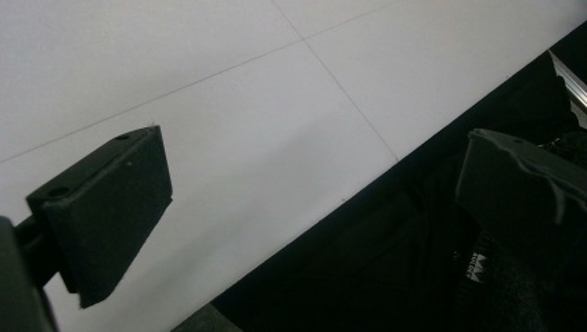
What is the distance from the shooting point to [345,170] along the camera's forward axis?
0.18m

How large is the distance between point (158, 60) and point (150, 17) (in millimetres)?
32

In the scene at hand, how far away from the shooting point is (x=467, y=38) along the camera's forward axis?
0.26m

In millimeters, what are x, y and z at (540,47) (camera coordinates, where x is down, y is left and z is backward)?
(-113, -238, -285)

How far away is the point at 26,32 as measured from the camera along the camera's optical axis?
6.22 inches

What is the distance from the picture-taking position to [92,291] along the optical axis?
0.06m

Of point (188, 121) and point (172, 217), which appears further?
point (188, 121)

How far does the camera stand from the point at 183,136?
160 millimetres

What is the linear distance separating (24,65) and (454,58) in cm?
28.8

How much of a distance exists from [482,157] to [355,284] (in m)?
0.10

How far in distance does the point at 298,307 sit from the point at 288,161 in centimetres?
7.7

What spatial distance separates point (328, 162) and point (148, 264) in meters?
0.11

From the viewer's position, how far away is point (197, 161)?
15.8 cm

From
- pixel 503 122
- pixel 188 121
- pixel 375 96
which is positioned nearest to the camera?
pixel 188 121

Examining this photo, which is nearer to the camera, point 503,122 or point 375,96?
point 375,96

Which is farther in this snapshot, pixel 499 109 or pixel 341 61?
pixel 499 109

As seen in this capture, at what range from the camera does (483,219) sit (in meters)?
0.08

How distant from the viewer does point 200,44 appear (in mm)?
184

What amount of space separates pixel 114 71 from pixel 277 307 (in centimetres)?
15.2

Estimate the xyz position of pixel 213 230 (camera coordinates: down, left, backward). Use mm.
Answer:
(32, 38, -147)

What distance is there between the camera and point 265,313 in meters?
0.14

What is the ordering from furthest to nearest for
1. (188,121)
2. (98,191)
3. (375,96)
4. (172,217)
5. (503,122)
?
1. (503,122)
2. (375,96)
3. (188,121)
4. (172,217)
5. (98,191)

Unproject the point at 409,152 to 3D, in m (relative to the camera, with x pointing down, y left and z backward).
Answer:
(-0.008, -0.077, -0.197)
